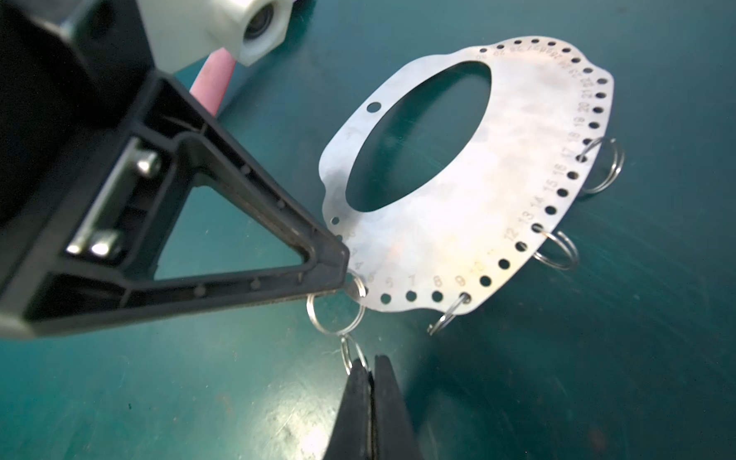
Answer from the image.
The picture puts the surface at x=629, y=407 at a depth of 105 mm.
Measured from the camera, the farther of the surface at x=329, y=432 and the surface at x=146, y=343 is the surface at x=146, y=343.
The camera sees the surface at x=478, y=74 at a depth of 165 mm.
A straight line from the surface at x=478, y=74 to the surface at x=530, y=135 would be 53 mm long.
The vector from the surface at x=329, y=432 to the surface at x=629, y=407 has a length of 121 mm.
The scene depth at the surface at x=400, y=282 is 139 mm.
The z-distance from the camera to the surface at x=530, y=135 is 139 mm.
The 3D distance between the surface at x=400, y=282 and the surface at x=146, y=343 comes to 188 mm.
